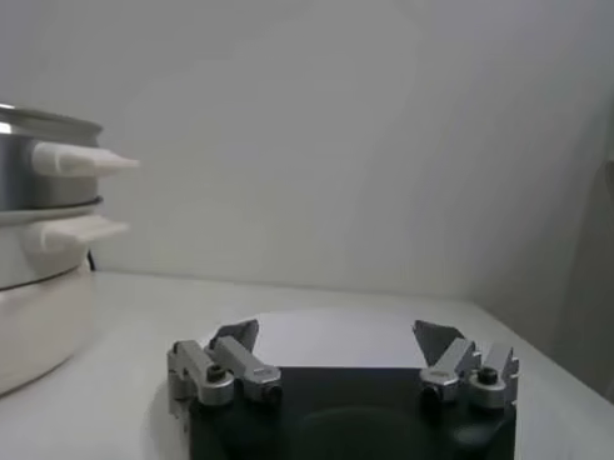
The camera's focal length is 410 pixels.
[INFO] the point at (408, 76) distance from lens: 65.6 cm
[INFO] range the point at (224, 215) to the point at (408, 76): 37.5 cm
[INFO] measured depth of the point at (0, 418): 30.4 cm
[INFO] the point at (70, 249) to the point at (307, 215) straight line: 38.5 cm
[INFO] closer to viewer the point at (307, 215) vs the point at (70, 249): the point at (70, 249)
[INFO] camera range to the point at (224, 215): 68.4 cm
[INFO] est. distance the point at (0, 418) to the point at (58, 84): 52.8 cm
